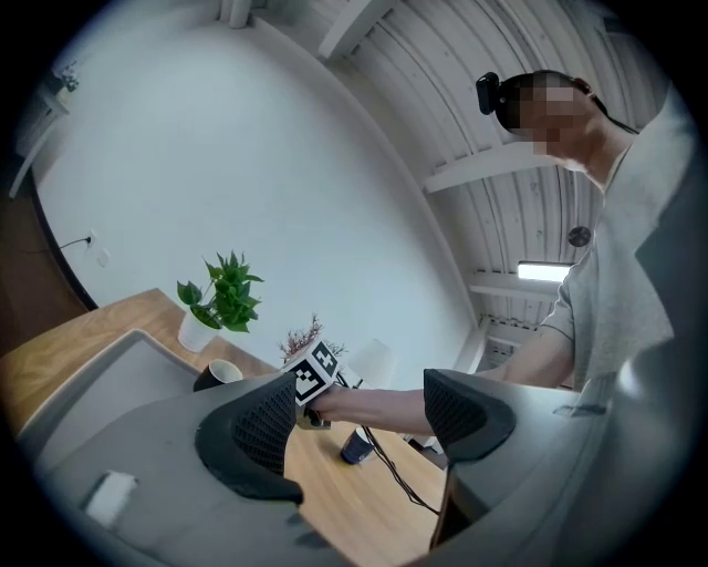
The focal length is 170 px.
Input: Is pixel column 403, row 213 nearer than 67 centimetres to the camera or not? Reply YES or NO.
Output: NO
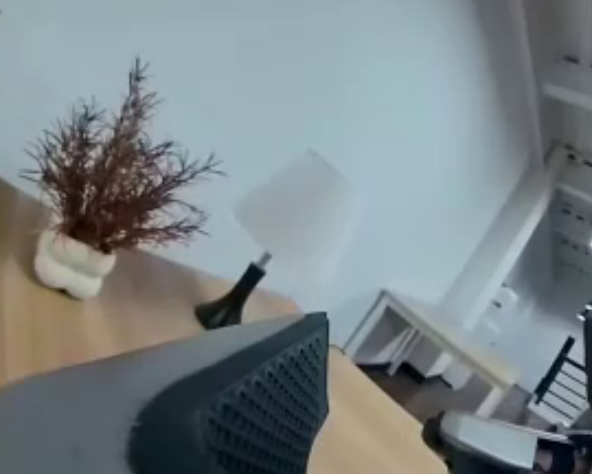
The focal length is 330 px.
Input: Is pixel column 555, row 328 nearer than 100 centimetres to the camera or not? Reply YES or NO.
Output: NO
